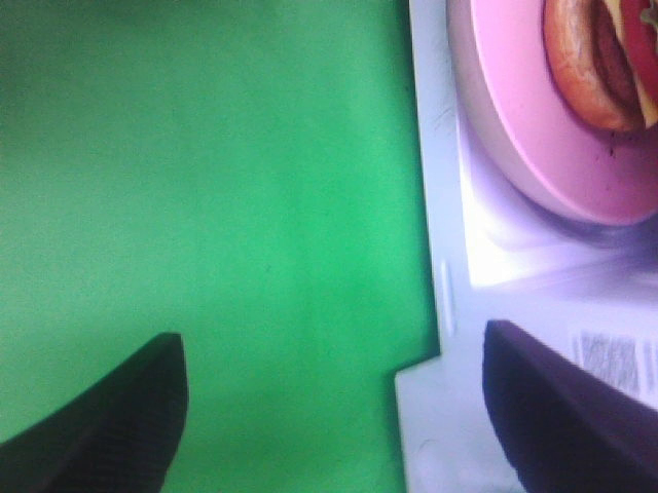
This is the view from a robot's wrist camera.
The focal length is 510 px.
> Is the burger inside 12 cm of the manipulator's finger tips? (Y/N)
N
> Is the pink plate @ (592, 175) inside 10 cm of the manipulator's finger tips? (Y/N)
N
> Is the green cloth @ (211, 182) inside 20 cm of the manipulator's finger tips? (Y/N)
Y
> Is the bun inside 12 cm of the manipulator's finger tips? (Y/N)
N
